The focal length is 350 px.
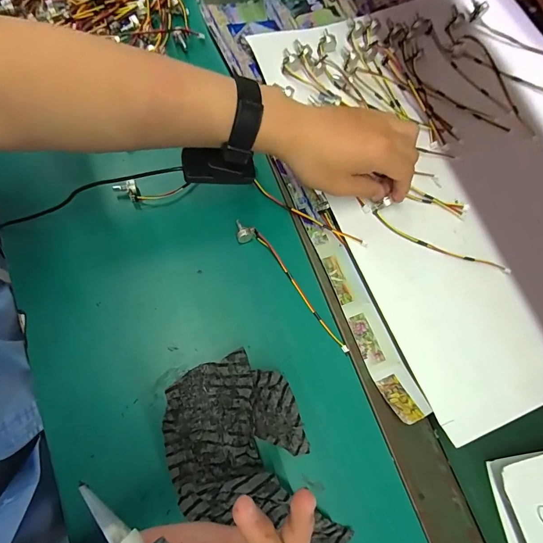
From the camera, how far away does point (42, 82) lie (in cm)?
22.6

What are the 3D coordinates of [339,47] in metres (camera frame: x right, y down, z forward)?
(0.081, -0.272, 0.467)

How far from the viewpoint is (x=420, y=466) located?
329mm

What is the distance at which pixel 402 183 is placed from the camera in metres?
0.355

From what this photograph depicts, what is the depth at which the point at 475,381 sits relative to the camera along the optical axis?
350 millimetres

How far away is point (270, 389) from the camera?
0.335 m

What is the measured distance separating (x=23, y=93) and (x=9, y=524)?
29.3 cm

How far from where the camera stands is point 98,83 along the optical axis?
240mm

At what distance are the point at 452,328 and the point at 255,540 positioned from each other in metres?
0.293

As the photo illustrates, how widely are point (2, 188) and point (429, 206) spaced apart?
48.2cm

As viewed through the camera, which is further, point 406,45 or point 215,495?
point 406,45

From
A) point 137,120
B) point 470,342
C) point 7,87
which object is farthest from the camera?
point 470,342

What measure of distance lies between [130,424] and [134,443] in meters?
0.018

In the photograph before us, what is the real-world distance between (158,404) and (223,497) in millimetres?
102

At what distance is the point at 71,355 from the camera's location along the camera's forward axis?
32.9 centimetres

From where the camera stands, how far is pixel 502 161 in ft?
1.422

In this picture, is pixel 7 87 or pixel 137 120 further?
pixel 137 120

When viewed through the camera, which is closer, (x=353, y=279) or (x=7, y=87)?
(x=7, y=87)

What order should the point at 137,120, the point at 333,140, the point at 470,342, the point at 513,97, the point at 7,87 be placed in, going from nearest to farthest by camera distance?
the point at 7,87
the point at 137,120
the point at 333,140
the point at 470,342
the point at 513,97

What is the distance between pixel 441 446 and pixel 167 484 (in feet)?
0.865

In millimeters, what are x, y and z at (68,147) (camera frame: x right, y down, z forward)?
(-159, -96, 271)

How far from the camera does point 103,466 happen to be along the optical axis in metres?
0.293

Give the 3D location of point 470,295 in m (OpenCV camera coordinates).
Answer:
(0.206, 0.028, 0.382)
